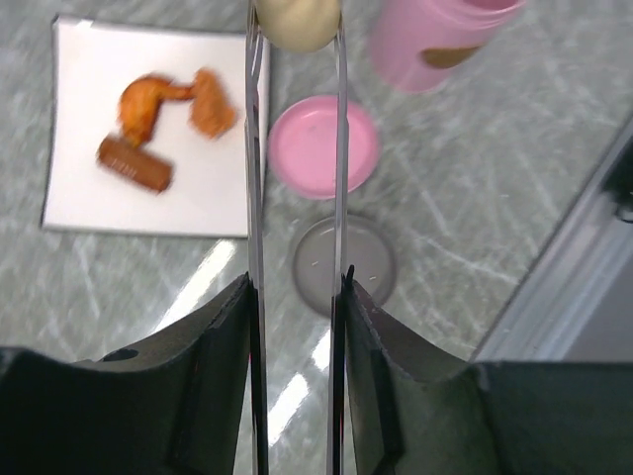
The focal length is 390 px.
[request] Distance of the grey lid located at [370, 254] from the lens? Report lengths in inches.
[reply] 16.5
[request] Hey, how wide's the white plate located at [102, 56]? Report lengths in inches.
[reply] 7.5
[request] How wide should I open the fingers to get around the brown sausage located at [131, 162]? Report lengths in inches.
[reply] 1.3
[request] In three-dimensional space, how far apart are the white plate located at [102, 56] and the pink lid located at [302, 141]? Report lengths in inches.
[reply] 8.7
